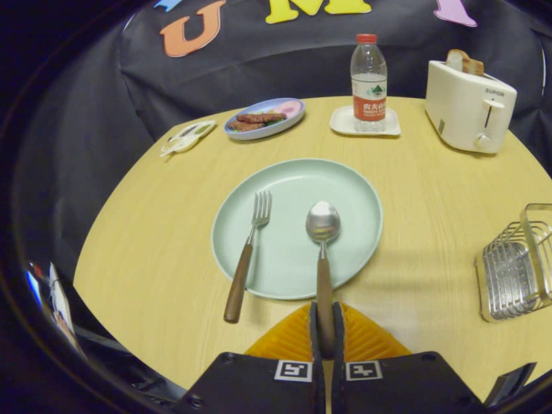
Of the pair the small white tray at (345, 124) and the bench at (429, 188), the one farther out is the small white tray.
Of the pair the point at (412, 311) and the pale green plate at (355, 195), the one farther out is the pale green plate at (355, 195).
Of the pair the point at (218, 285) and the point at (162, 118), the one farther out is the point at (162, 118).
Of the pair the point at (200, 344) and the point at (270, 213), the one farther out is the point at (270, 213).
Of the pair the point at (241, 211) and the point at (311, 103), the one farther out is the point at (311, 103).
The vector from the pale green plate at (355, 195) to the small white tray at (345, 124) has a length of 242 millimetres.
